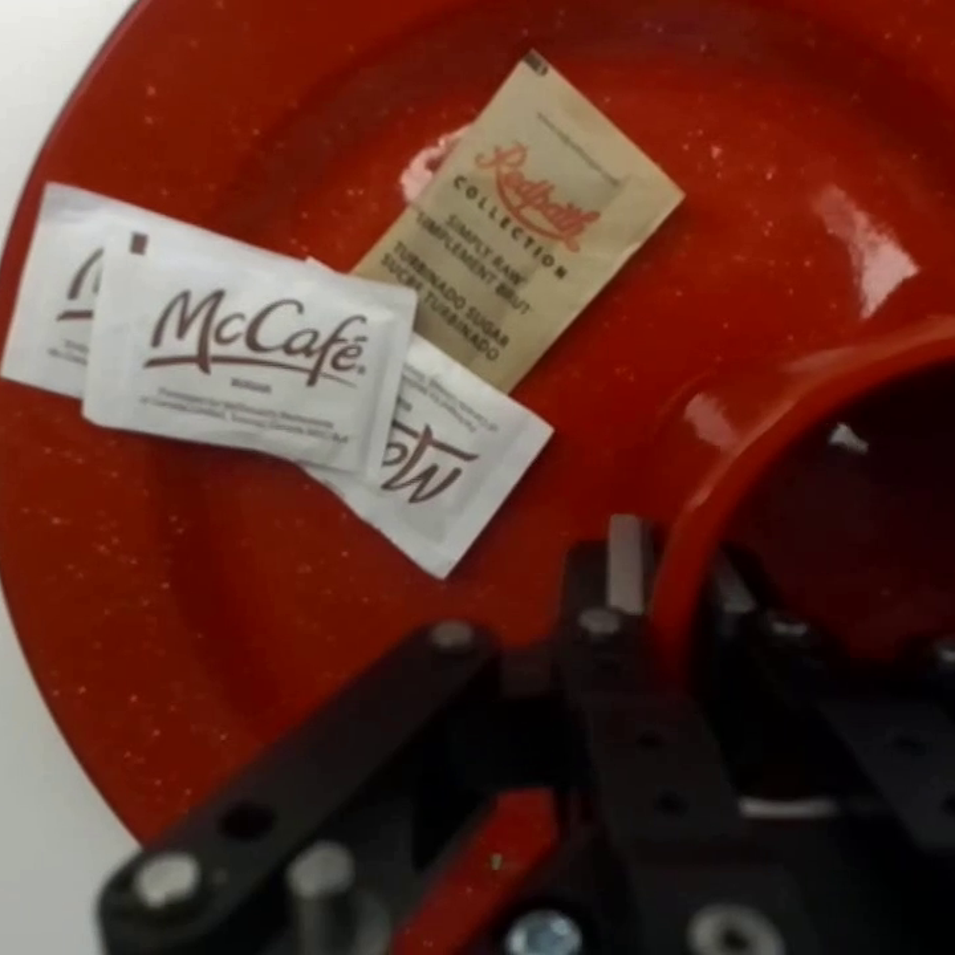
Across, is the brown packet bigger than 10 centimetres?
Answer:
no
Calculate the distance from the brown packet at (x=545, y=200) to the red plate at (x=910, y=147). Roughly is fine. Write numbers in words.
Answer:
seven centimetres
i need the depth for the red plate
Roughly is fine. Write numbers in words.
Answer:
twenty centimetres
